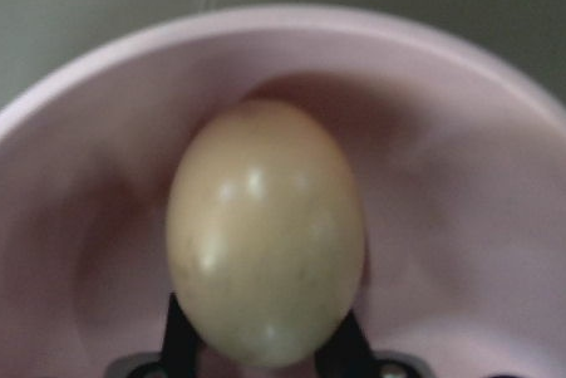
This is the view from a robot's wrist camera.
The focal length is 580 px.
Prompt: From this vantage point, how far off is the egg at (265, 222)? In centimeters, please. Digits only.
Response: 10.9

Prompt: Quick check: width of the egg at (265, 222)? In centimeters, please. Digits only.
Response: 4.1

